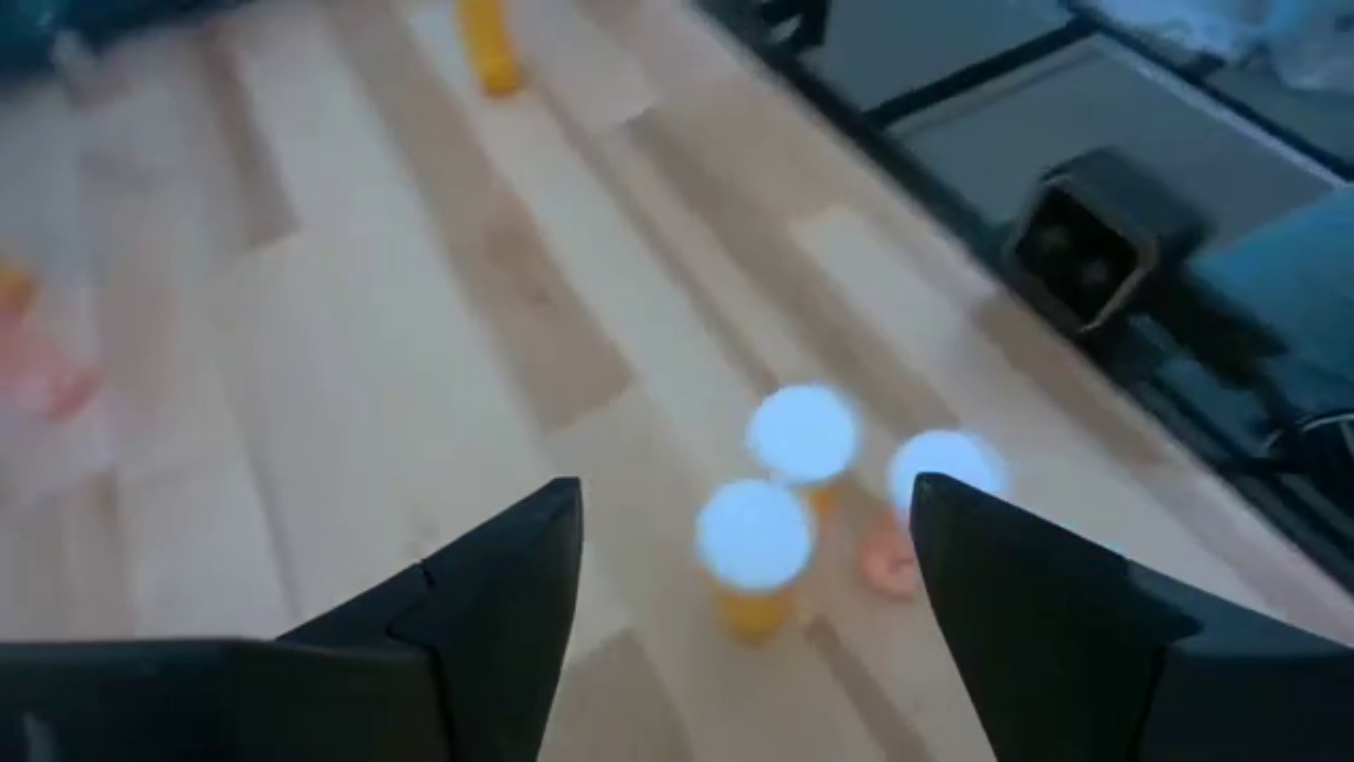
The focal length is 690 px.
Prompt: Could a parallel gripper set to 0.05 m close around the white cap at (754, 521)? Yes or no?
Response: Yes

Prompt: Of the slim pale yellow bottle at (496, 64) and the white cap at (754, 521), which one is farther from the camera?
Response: The slim pale yellow bottle sits farther back.

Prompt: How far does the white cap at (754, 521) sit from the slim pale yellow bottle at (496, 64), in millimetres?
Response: Straight line: 279 mm.

